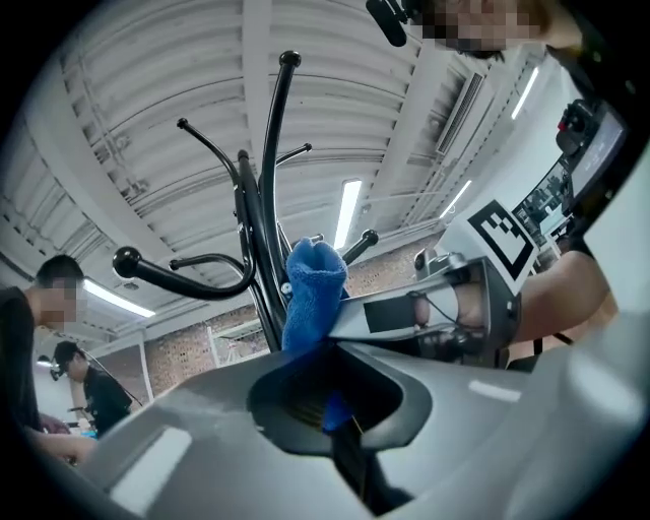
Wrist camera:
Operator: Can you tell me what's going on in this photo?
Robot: A fisheye view looks up at a black rack with curved hooks and a blue fuzzy cloth item beside a hand-held device, with people around in a room with a white ceiling.
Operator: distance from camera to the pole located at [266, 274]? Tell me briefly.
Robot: 0.14 metres or so.
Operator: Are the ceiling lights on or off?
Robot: The ceiling lights are on.
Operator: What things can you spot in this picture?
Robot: There is a black rack with ball-tipped hooks, a blue fuzzy cloth item, a hand-held device, a black-and-white square marker, ceiling lights and a few people.
